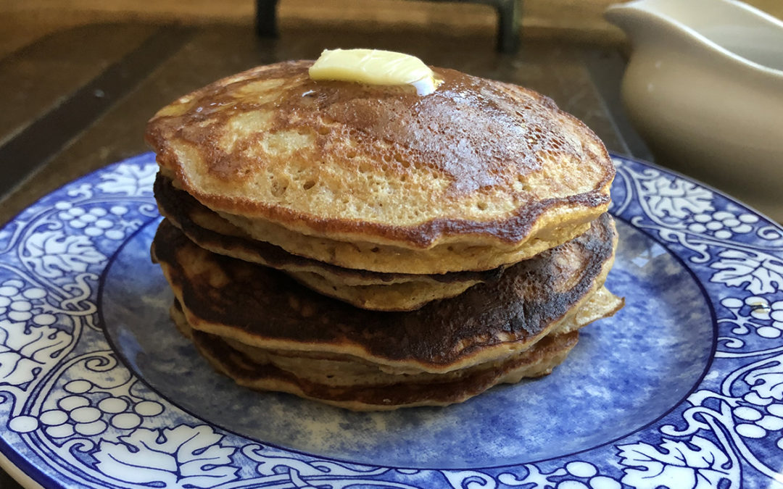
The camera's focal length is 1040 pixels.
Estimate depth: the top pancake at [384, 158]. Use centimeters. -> The depth is 25.4 cm.
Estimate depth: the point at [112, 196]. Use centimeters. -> The depth is 34.3 cm.
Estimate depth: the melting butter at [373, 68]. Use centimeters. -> The depth is 27.5 cm.
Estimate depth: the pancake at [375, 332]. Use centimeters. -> The depth is 26.1 cm.
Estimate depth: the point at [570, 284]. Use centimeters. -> The depth is 28.1 cm.
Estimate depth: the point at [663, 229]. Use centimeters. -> The depth is 34.7 cm.
